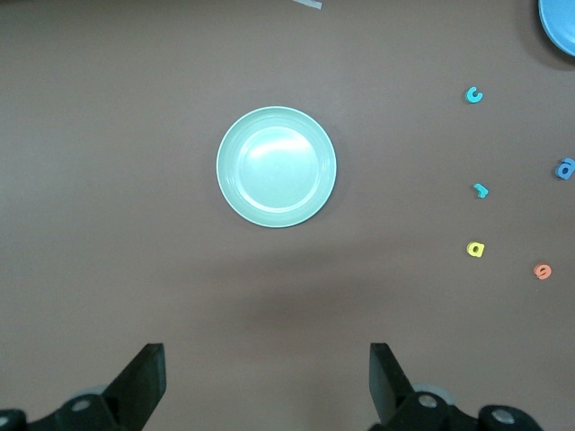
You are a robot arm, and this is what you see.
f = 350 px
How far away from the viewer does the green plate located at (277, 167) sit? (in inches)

23.0 inches.

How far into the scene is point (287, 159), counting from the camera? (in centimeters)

58.3 centimeters from the camera.

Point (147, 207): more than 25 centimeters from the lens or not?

yes

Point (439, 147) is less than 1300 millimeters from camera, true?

yes

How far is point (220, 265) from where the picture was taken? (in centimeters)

Point (220, 265) sits about 61.8 centimeters away.

